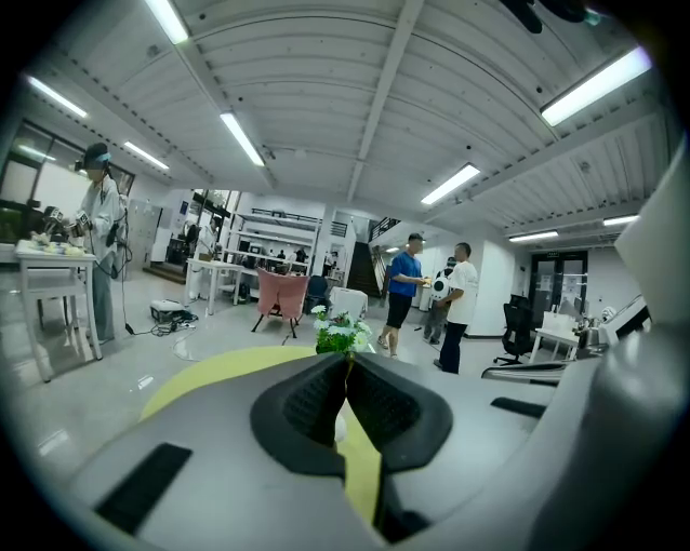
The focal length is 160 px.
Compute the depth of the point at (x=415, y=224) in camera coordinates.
The distance between the camera and the point at (x=415, y=224) comes out to 4.25 m.
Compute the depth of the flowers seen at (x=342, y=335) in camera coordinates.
The distance between the camera and the flowers seen at (x=342, y=335) comes out to 0.36 m.
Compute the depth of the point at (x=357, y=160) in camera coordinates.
The distance between the camera and the point at (x=357, y=160) comes out to 2.34 m.
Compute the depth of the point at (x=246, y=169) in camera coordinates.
The distance between the camera and the point at (x=246, y=169) comes out to 3.11 m.
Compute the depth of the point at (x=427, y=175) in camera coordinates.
The distance between the camera and the point at (x=427, y=175) comes out to 2.55 m.
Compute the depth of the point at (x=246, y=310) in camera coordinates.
The distance between the camera and the point at (x=246, y=310) comes out to 2.82 m.
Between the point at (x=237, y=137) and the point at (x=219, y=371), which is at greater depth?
Out of the point at (x=237, y=137) and the point at (x=219, y=371), the one further from the camera is the point at (x=237, y=137).
